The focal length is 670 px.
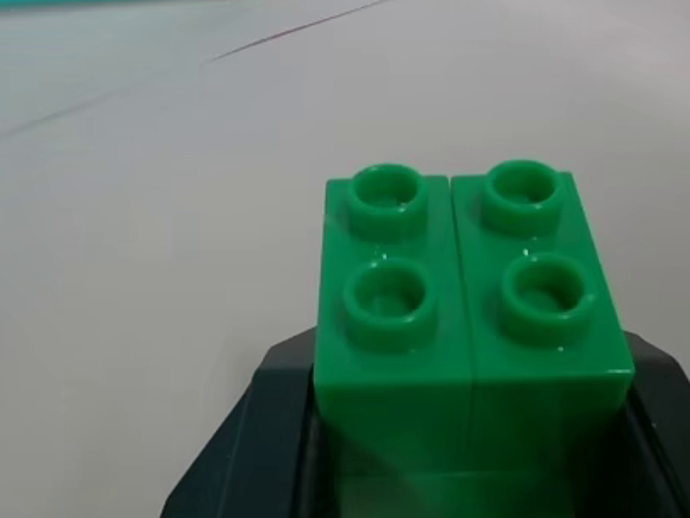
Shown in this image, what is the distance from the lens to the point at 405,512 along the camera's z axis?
0.083 metres

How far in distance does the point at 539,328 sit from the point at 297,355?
2.8 cm

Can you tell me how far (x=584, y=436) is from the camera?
0.070 m

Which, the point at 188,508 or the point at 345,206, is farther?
the point at 345,206

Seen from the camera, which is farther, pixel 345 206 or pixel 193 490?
pixel 345 206

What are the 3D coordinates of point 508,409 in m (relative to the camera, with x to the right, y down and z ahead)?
(0.017, 0.016, 0.068)

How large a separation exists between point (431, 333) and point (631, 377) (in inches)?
0.82

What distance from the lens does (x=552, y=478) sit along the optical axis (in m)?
0.075

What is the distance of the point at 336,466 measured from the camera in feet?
0.248

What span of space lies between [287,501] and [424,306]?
24 mm

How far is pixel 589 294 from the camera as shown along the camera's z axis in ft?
0.223

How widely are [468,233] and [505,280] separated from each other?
0.041ft

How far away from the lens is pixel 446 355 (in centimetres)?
6.8

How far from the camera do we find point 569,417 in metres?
0.068

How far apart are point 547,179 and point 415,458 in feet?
0.125

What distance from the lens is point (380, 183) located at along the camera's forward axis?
0.282ft

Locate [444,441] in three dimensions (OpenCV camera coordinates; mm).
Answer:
(11, 20, 72)

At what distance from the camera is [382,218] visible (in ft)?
0.264

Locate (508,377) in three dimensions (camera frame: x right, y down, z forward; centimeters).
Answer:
(1.7, 1.2, 6.6)

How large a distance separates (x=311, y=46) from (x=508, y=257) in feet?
0.514
